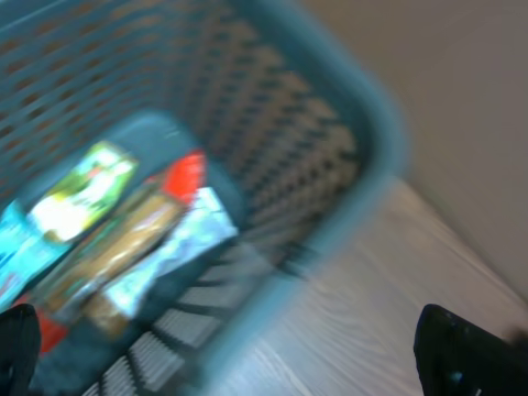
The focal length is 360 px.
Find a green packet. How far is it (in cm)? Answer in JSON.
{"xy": [84, 196], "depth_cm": 43.2}
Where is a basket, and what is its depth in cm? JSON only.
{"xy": [11, 81], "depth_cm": 30.6}
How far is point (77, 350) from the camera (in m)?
0.403
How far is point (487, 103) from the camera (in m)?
0.480
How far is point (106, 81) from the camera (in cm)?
40.3
